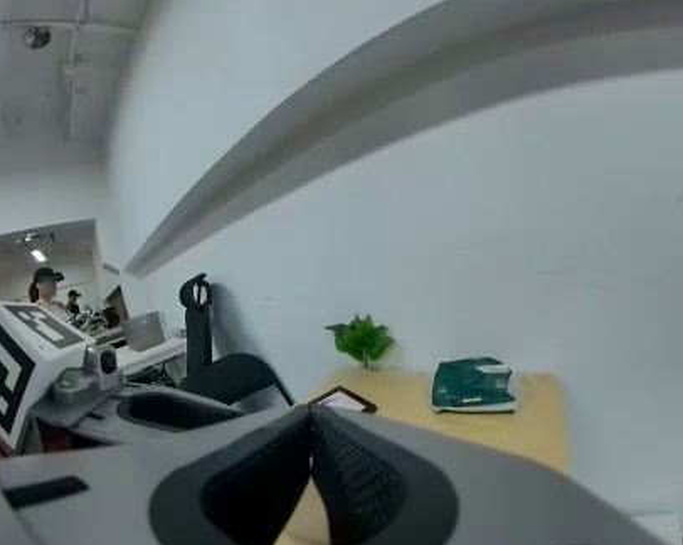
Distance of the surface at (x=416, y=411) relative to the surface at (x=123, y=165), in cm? That's roughly 253.4 centimetres.
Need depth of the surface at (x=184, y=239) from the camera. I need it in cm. It's about 137.9 centimetres away.
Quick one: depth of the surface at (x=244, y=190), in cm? I'd estimate 94.3 centimetres.
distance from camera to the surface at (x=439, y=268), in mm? Looks like 591 millimetres.
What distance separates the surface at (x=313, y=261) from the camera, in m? That's 0.809 metres.
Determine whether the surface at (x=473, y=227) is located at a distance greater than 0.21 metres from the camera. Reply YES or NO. YES
